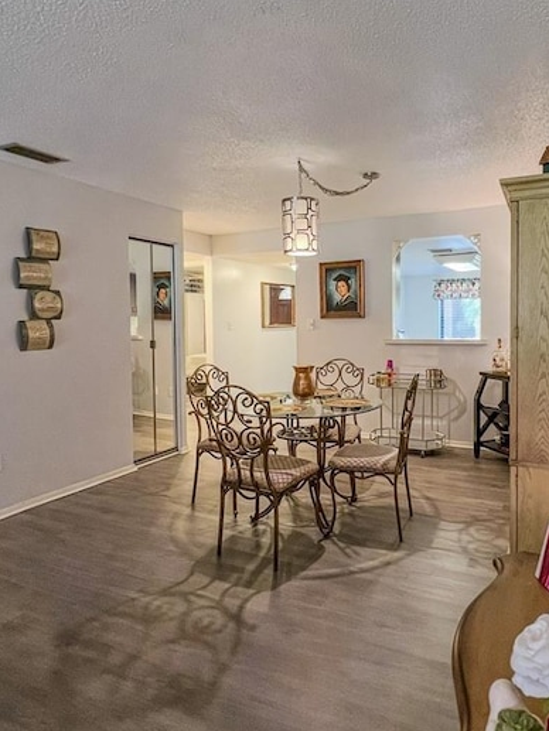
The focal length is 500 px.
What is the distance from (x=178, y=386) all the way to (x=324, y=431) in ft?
7.81

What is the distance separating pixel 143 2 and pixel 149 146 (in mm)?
1587

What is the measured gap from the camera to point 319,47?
6.64ft

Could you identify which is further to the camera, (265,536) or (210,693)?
(265,536)

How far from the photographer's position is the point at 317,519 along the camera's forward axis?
329cm

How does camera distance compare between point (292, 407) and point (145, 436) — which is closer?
point (292, 407)

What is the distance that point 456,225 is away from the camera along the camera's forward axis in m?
5.01

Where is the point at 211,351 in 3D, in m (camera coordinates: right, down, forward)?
(-0.83, -0.22, 7.29)

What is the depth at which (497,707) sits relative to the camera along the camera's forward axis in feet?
2.46

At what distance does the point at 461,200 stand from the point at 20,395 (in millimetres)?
4104

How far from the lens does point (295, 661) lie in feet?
6.76

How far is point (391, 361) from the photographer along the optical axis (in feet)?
17.3

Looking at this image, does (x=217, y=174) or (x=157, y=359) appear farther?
(x=157, y=359)

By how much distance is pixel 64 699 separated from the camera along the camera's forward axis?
78.2 inches

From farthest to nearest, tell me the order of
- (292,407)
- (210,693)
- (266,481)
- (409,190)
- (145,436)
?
(145,436)
(409,190)
(292,407)
(266,481)
(210,693)

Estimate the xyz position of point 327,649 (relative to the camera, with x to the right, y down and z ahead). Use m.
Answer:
(0.23, 1.16, 2.11)

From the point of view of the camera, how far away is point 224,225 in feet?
20.1

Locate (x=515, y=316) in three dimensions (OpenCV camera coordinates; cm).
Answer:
(101, -21, 198)

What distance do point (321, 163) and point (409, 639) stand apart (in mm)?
3002

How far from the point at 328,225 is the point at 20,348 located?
3.41 meters

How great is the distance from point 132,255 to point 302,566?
3.33m

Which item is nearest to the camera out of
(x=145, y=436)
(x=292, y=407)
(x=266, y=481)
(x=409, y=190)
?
(x=266, y=481)

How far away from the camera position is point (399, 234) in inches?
210
